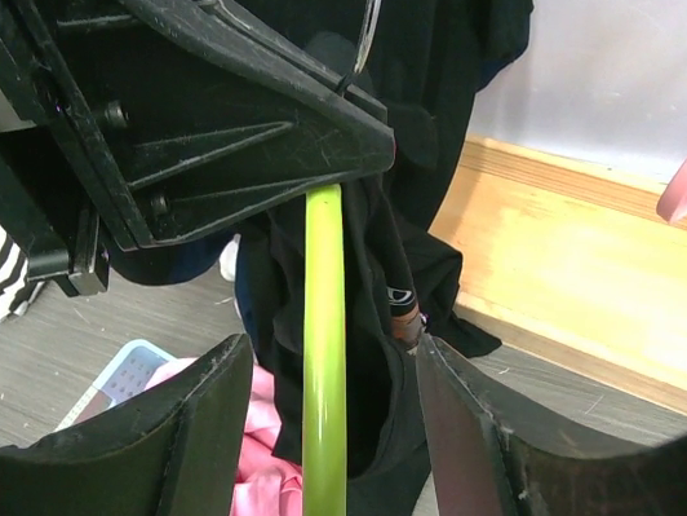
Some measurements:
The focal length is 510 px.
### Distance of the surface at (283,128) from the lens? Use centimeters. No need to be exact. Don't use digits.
Fourteen centimetres.

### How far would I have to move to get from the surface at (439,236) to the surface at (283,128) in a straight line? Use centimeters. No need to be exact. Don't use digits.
Fifty-two centimetres.

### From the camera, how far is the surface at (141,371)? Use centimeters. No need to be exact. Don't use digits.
Fifty-four centimetres.

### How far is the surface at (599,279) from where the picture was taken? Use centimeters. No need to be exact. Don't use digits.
Fifty-eight centimetres.

